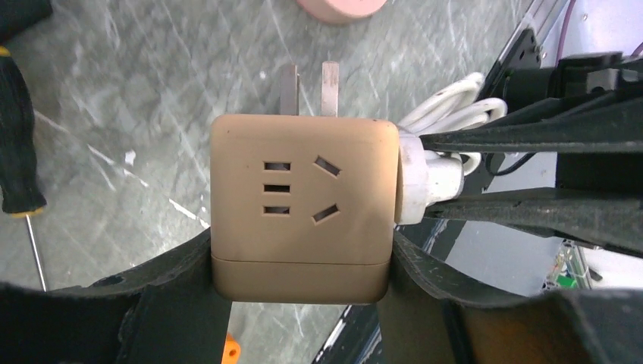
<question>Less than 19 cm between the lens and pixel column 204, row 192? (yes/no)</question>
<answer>no</answer>
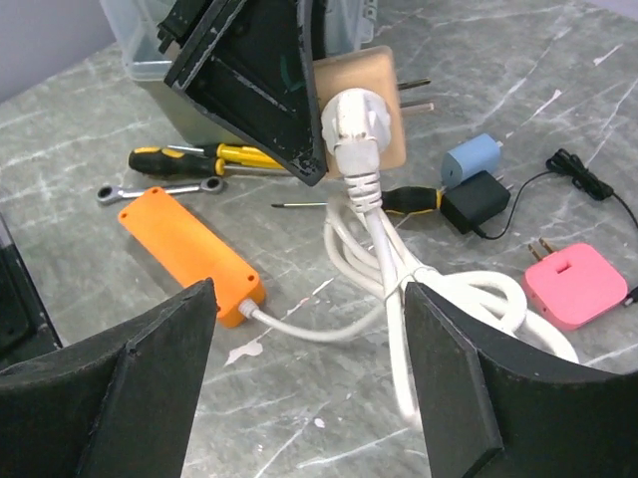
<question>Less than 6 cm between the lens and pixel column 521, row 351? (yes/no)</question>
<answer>no</answer>
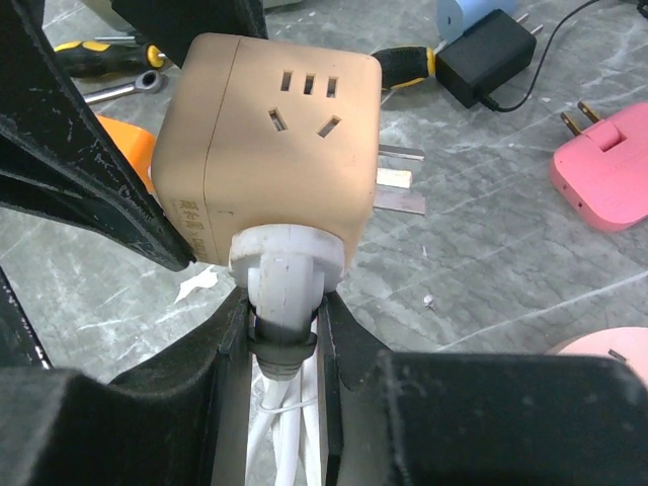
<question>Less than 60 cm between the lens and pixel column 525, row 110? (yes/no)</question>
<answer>yes</answer>
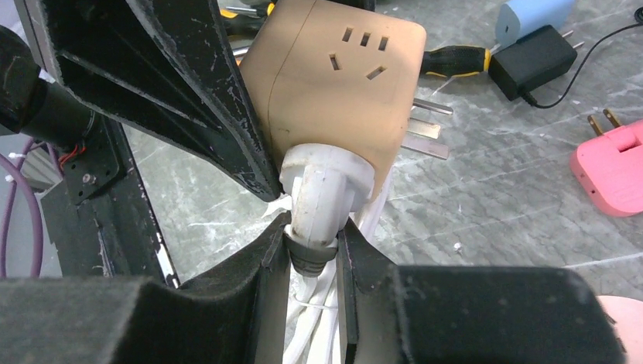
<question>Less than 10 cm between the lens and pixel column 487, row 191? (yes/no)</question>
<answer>no</answer>
